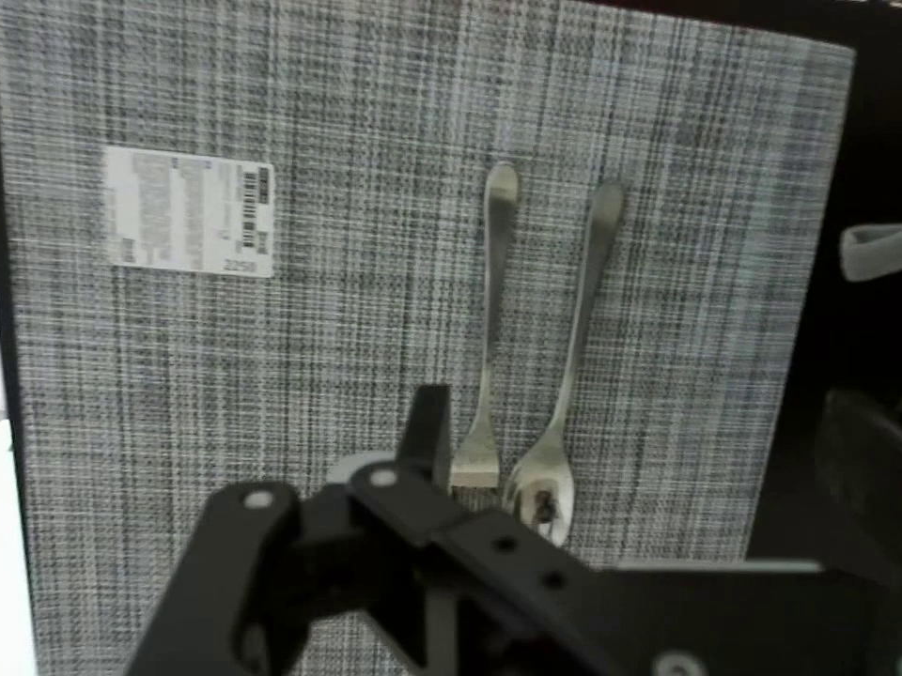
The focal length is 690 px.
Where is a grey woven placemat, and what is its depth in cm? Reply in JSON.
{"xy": [209, 381], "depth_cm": 28.7}
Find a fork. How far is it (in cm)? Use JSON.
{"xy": [475, 458], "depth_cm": 30.9}
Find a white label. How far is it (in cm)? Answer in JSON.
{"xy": [187, 200], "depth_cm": 26.6}
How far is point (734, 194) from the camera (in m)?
0.296
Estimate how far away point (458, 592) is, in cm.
9.2
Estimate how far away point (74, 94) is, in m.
0.251
